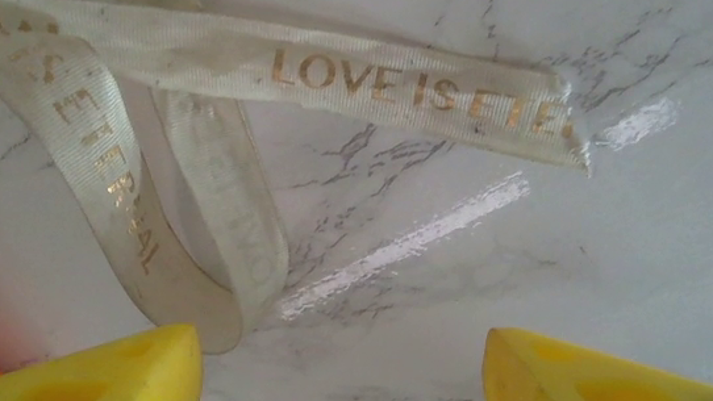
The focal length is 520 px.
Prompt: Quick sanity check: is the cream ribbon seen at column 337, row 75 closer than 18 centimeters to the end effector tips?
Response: Yes

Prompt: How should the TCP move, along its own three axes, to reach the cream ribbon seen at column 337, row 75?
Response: Left by 0.2 centimeters; up by 3.2 centimeters; forward by 6.7 centimeters

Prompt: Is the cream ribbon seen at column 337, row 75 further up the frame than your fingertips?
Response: Yes

